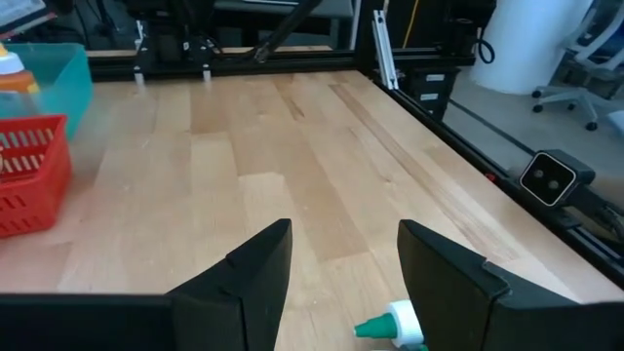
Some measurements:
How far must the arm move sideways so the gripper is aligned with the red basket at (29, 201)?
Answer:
23 centimeters left.
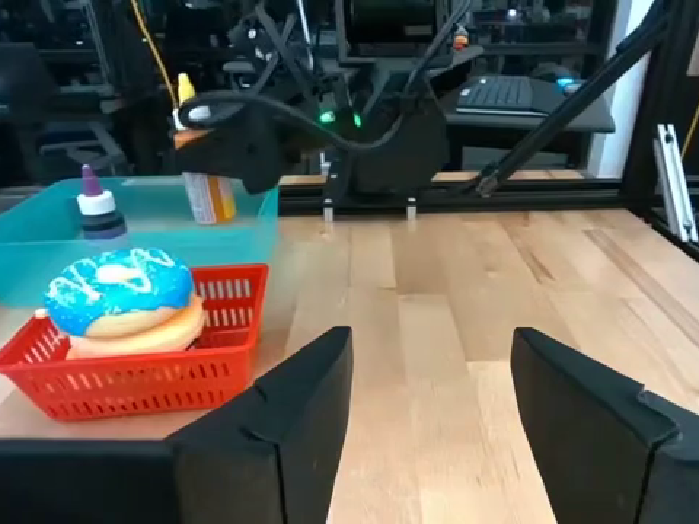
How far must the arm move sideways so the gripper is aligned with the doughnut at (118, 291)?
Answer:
17 centimeters left.
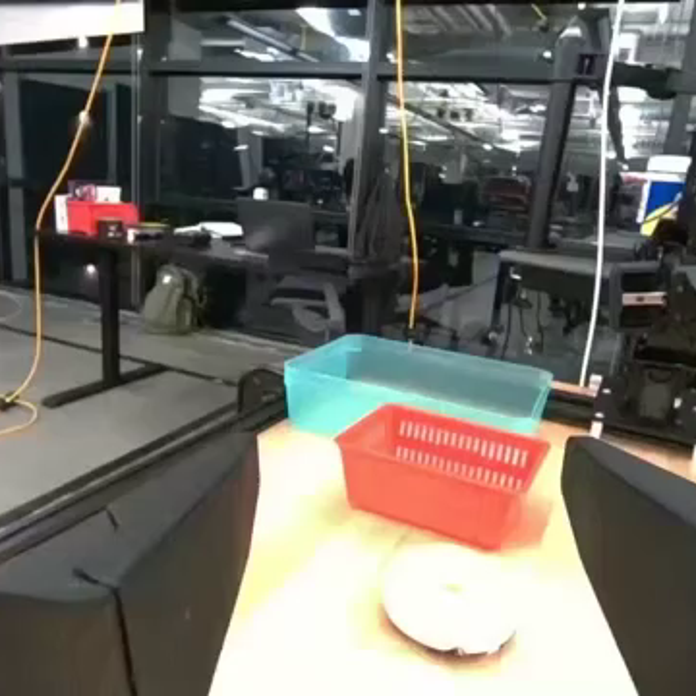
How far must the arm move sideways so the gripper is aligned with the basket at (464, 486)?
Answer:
7 centimeters right.
